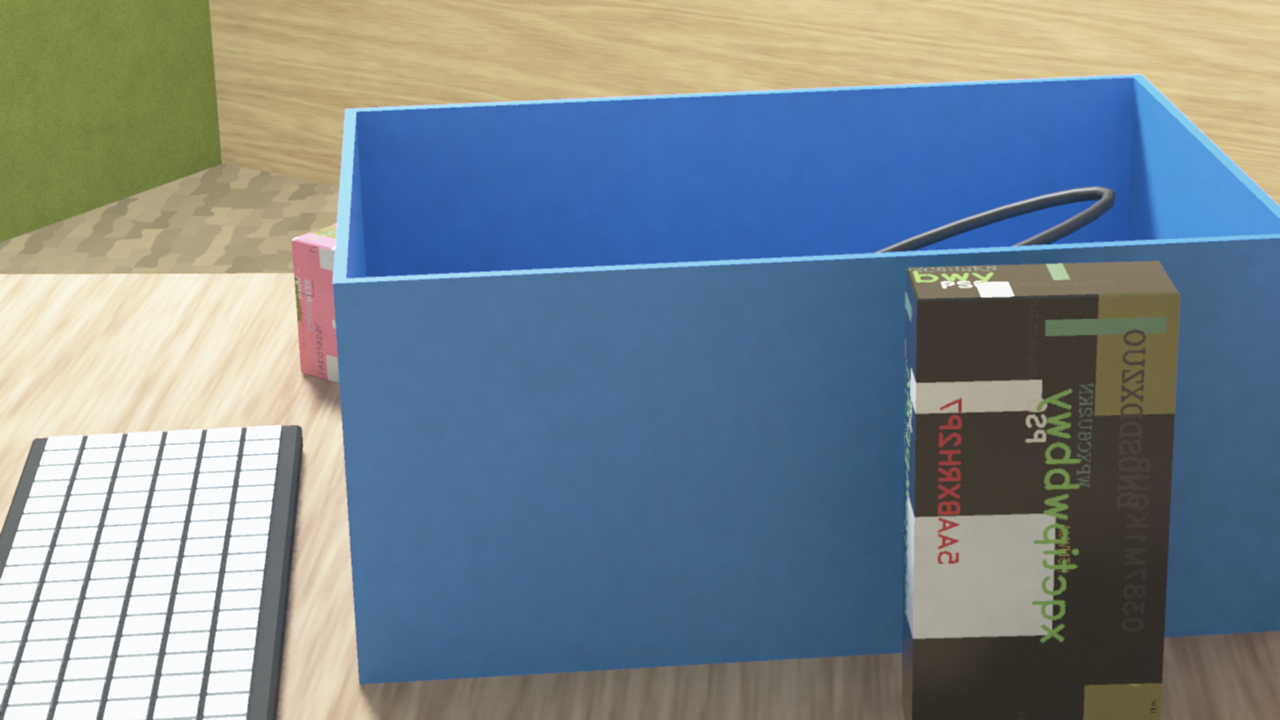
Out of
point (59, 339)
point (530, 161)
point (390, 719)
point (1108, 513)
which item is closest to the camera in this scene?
point (1108, 513)

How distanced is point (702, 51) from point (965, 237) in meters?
3.06

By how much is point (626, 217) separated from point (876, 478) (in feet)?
0.88

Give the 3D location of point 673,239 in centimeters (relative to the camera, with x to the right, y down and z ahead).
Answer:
(1.6, -5.8, 131.1)

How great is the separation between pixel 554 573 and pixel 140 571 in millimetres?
195

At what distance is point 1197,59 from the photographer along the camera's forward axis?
3.87m

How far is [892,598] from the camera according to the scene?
43.41 inches

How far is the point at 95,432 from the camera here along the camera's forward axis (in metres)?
1.36

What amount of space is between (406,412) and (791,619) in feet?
0.59

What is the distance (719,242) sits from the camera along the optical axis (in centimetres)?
131.4

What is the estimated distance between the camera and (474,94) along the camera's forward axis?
4645 millimetres

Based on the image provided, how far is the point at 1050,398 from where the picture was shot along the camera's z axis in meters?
0.96

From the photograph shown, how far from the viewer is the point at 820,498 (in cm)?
108.5

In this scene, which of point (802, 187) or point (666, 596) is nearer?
point (666, 596)

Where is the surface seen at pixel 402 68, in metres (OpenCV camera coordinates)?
(-0.411, -0.504, 4.719)

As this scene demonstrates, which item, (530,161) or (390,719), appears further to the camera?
(530,161)

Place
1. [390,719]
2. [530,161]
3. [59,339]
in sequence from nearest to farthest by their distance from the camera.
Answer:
[390,719]
[530,161]
[59,339]

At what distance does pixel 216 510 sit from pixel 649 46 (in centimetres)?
324.2

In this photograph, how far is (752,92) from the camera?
129.3cm

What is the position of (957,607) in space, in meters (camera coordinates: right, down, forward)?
(0.115, 0.090, 0.992)

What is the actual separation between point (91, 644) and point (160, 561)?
3.20 inches

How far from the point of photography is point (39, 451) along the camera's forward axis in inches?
51.35
